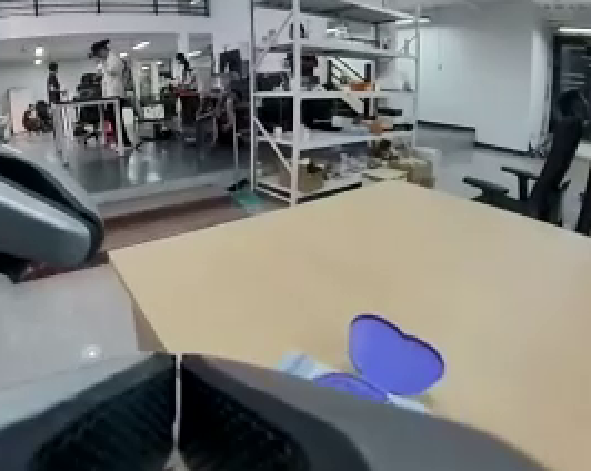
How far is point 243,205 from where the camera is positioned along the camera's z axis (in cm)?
293.8

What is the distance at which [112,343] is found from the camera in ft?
4.626

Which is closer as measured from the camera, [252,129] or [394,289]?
[394,289]

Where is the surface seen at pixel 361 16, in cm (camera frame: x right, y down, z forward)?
(85.8, -233.8, 334.7)

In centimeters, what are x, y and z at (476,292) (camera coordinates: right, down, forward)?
(33.1, 10.5, 62.1)

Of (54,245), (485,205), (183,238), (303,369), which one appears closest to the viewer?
(54,245)

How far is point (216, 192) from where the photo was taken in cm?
309.4

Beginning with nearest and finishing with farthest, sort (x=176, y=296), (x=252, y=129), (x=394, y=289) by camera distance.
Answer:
1. (x=176, y=296)
2. (x=394, y=289)
3. (x=252, y=129)

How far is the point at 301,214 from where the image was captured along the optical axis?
36.16 inches

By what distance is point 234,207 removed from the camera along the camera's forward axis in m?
2.851

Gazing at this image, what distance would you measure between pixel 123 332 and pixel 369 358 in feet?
4.881

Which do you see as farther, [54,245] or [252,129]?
[252,129]

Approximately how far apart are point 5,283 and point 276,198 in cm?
241.6

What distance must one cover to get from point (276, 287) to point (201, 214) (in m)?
2.182

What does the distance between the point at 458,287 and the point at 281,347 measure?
364 millimetres

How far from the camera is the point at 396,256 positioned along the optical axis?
0.729 m

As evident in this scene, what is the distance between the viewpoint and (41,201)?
0.139 m

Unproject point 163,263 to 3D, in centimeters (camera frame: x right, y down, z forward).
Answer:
(-25.4, 6.0, 62.2)

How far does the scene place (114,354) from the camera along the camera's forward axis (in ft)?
4.453

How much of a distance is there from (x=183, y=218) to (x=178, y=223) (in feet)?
0.269

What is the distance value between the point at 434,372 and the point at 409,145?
14.011ft

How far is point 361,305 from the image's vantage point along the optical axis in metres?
0.567

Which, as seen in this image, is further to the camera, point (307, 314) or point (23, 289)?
point (23, 289)
